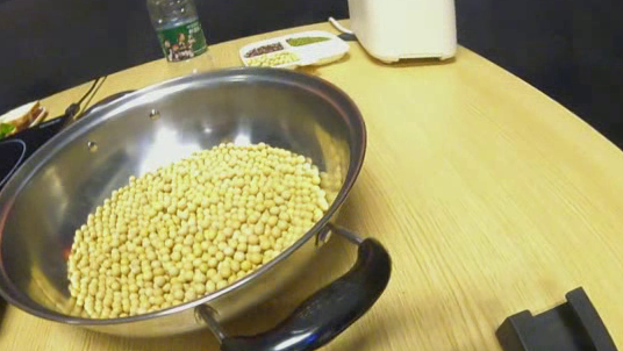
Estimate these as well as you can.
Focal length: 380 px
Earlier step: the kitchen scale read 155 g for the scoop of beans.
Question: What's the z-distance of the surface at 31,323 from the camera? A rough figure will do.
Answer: 19 cm, roughly.

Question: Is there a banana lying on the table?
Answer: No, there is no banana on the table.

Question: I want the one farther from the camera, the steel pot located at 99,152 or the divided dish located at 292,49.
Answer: The divided dish is the more distant one.

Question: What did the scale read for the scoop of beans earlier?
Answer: The scale read 155 g for the scoop of beans.

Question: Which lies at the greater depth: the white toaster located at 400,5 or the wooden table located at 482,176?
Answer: It's the white toaster.

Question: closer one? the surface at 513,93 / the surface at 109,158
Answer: The surface at 109,158 sits closer.

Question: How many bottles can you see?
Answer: There is one bottle.

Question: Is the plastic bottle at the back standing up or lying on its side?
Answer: Standing upright

